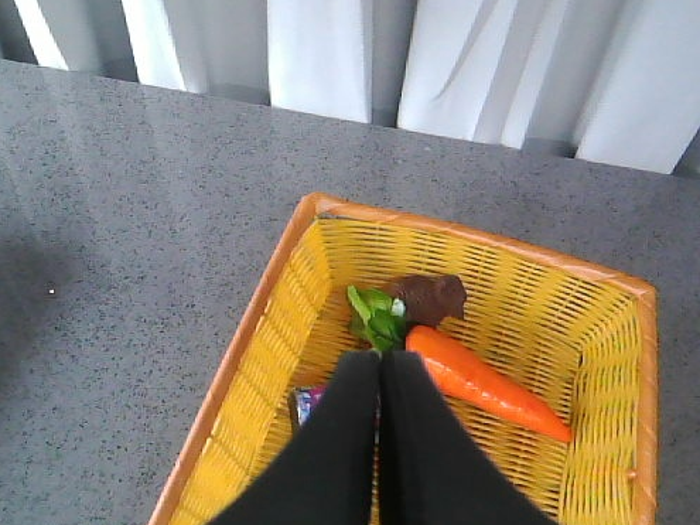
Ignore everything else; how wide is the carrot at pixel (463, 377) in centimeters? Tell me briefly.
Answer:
Close to 2.8 cm.
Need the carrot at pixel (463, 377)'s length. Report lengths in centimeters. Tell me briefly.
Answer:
Roughly 12.5 cm.
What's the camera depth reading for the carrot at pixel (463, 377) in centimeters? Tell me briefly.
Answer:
Roughly 49.7 cm.
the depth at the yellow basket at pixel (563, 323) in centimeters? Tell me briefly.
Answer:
55.6 cm or so.
